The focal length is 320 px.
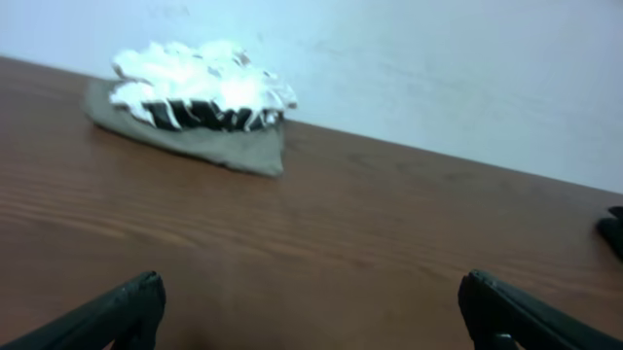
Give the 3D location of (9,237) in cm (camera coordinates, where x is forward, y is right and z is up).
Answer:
(25.8, -25.1, -5.1)

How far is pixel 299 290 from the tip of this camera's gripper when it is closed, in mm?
211

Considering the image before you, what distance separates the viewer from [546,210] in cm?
57.7

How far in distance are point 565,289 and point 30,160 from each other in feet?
2.132

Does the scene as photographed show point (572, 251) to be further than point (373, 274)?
Yes

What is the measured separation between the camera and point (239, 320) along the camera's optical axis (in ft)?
0.832

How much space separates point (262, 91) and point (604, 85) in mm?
688

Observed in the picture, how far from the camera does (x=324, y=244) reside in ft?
1.153

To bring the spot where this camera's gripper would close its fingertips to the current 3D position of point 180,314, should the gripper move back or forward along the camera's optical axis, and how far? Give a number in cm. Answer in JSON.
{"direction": "forward", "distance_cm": 14.9}

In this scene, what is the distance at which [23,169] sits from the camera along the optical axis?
324 mm

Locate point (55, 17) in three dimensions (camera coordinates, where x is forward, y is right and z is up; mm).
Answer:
(493, -406, 249)

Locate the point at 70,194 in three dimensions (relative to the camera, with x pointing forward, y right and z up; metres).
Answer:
(0.312, -0.242, -0.019)

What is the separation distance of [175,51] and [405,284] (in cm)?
43.6

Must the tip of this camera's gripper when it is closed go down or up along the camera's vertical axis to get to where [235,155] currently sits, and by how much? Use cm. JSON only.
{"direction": "up", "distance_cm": 6.1}

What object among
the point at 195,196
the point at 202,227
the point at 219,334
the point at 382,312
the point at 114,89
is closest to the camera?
the point at 219,334

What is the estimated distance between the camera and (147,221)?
312 millimetres

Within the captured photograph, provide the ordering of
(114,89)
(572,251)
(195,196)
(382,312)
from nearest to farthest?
(382,312)
(195,196)
(114,89)
(572,251)

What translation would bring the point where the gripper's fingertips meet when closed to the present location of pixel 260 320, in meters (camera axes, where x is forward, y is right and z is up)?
(0.163, -0.043, -0.085)

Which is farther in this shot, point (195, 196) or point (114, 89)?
point (114, 89)

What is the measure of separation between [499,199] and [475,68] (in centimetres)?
24.8

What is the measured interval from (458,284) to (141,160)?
401 mm

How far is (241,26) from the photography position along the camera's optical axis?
52.1 centimetres

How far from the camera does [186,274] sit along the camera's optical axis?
27.4 centimetres

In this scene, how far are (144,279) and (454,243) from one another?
41.0 cm

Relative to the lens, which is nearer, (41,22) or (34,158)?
(34,158)

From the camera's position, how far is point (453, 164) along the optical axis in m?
0.637

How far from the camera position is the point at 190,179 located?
0.382 meters
